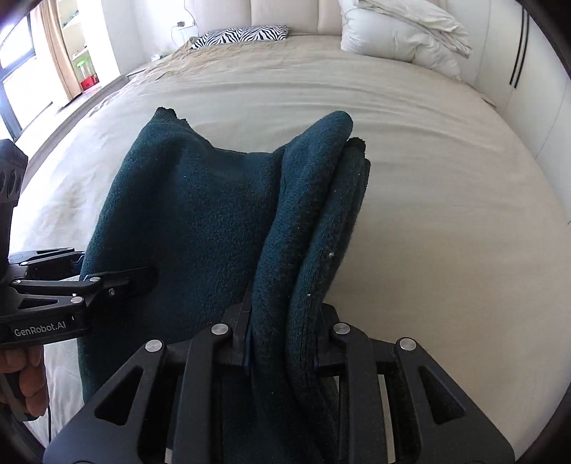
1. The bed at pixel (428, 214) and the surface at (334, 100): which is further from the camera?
surface at (334, 100)
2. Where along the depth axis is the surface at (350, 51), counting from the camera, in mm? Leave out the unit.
767
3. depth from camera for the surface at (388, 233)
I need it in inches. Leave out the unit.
9.1
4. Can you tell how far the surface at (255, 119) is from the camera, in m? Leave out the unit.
0.365
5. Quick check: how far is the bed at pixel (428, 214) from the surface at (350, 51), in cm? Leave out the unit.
99.6
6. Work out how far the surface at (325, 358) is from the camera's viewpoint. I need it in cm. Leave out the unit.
6.6
